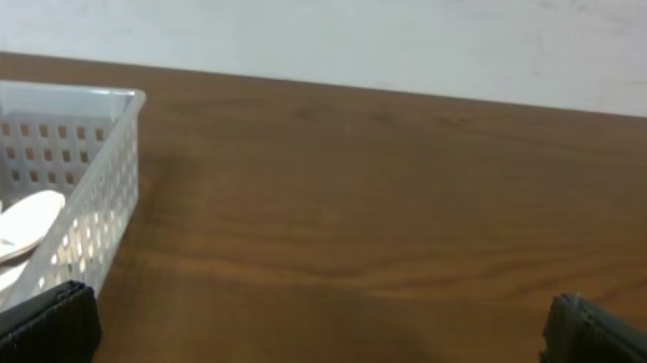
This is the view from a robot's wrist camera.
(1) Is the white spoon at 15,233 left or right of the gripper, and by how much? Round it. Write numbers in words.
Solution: Left: seventeen centimetres.
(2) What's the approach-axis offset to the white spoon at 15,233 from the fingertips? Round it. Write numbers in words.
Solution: Fifteen centimetres.
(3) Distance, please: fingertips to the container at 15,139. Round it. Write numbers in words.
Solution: Twenty-eight centimetres.
